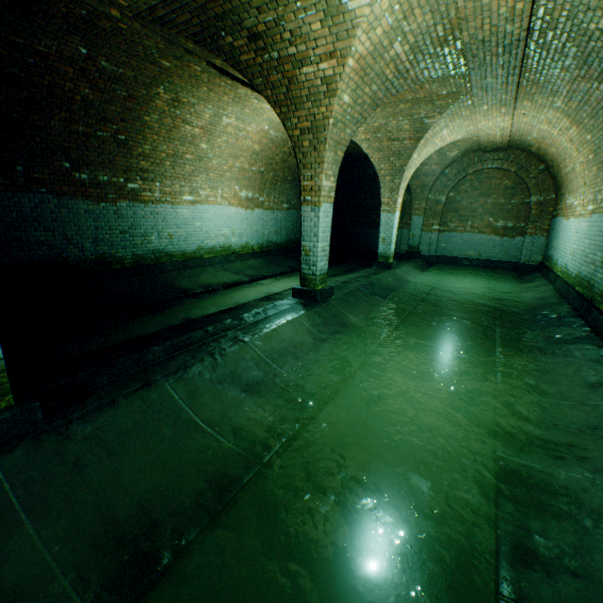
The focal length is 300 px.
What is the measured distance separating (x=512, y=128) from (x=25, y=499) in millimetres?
12547

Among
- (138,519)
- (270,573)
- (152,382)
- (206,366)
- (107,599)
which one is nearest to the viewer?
(107,599)

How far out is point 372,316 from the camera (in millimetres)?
6242

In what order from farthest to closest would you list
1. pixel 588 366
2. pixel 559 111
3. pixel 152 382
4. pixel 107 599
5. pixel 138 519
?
pixel 559 111 > pixel 588 366 > pixel 152 382 > pixel 138 519 > pixel 107 599

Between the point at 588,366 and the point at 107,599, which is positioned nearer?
the point at 107,599

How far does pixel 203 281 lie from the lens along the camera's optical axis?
8.80 metres

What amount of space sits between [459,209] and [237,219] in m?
9.52

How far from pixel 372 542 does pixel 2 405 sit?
2763mm

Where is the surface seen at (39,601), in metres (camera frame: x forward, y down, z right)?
(1.56, 1.55, -1.36)

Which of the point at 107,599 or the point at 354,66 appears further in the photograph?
the point at 354,66

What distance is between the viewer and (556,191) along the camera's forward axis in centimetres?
1067

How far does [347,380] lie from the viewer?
3957mm

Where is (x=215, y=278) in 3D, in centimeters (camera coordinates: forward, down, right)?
(922, -71, -264)

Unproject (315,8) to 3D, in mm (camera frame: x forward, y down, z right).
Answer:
(3748, -3648, 170)

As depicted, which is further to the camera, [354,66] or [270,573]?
[354,66]

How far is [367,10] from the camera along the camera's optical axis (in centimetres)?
362

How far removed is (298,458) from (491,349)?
4205mm

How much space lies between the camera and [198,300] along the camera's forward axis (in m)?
7.57

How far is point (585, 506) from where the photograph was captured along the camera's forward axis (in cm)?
216

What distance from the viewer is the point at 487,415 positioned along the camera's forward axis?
3438mm

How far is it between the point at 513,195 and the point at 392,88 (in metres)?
9.64

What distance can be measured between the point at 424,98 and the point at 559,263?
20.4 ft

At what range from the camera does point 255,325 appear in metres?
4.61
